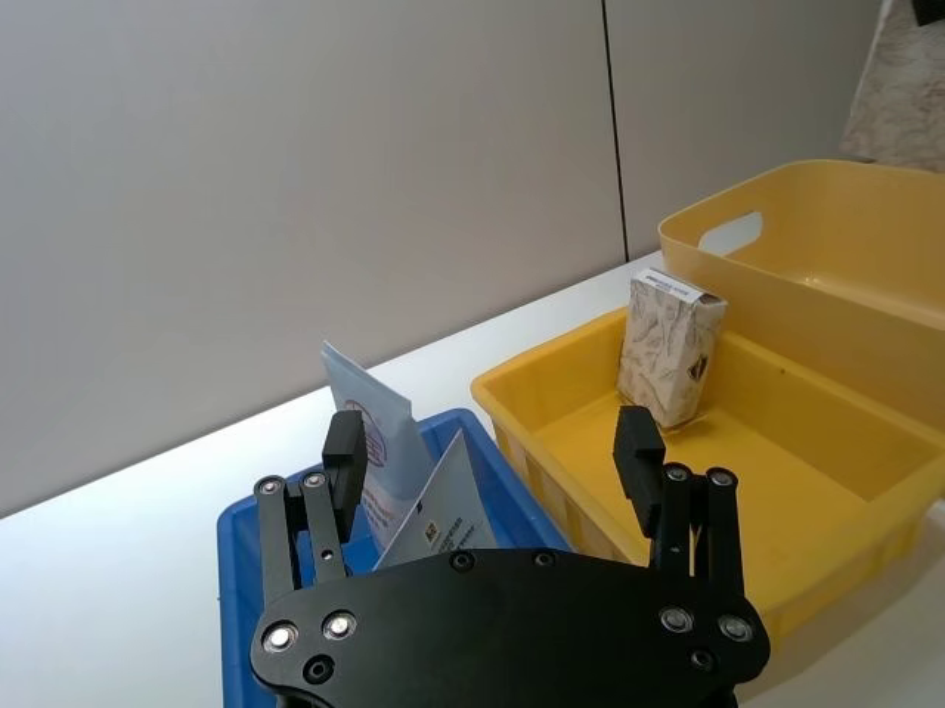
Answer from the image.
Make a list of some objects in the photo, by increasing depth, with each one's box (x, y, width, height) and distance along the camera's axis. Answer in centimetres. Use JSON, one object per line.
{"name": "white paper packet", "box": [375, 432, 121, 137], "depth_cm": 20.5}
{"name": "white paper packet", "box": [322, 342, 112, 211], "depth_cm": 26.9}
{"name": "blue plastic bin", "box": [217, 409, 353, 299], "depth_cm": 32.5}
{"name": "yellow plastic bin", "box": [471, 310, 474, 330], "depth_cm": 35.7}
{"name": "marble patterned box", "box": [617, 268, 109, 160], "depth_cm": 39.4}
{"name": "yellow plastic bin", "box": [660, 161, 285, 270], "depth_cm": 51.9}

